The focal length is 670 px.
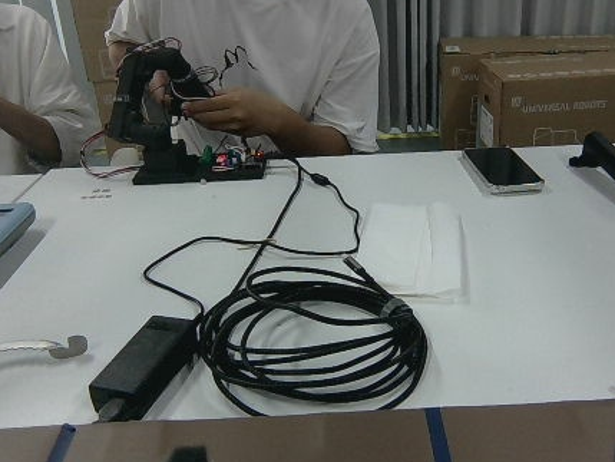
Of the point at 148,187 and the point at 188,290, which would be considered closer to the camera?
the point at 188,290

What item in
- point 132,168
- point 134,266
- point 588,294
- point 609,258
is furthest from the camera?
point 132,168

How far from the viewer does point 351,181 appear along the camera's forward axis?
39.17 inches

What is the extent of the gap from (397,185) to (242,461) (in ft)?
2.004

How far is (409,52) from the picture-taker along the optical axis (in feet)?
10.623

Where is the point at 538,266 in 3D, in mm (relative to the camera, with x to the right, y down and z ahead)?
(259, 40, 735)

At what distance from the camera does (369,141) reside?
1423 millimetres

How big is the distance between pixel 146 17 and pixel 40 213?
0.536 meters

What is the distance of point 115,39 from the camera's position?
139.3cm

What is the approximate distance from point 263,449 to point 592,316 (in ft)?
1.265

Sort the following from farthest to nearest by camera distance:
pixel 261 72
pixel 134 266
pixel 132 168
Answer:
pixel 261 72
pixel 132 168
pixel 134 266

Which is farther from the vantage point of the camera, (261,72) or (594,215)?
(261,72)

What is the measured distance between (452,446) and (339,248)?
42.0cm

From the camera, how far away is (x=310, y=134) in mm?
1322

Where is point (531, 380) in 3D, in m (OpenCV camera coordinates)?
(0.195, 0.131, 0.571)

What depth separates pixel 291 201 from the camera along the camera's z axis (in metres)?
0.939

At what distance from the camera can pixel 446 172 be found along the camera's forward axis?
0.996 metres

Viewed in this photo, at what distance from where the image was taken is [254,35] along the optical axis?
1.285 meters

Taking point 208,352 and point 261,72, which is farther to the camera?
point 261,72

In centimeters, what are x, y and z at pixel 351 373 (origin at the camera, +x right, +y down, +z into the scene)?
(3.8, 12.2, 57.3)

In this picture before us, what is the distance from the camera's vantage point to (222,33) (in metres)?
1.291

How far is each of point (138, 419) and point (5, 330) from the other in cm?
22.5

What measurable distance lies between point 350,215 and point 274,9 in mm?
563
